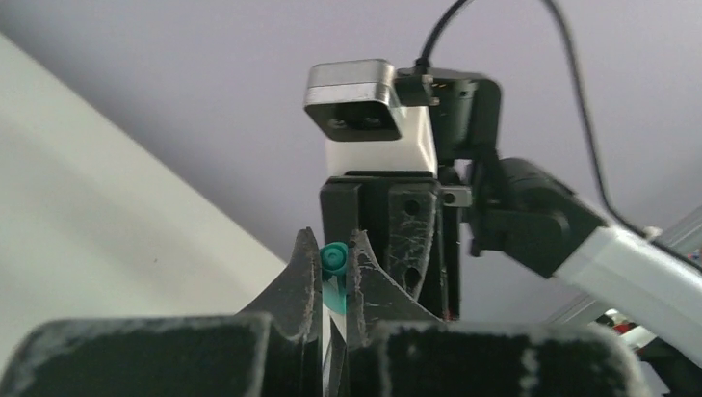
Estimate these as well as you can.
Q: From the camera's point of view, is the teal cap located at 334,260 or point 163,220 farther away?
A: point 163,220
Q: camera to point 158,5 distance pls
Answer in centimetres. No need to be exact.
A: 61
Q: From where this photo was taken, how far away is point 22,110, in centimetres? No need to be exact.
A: 47
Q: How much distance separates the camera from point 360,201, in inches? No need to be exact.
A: 9
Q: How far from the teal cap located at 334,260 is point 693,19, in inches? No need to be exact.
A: 26
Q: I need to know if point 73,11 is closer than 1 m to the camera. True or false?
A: True
